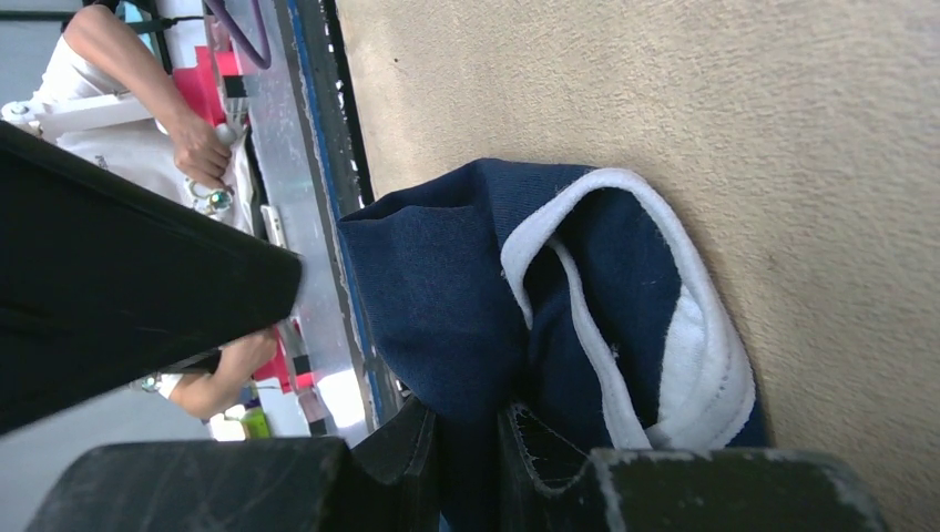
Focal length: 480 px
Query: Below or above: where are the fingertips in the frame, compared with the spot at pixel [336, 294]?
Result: below
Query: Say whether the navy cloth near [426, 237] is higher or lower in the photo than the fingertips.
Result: higher
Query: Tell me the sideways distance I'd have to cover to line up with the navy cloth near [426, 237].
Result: 0.010 m to the left
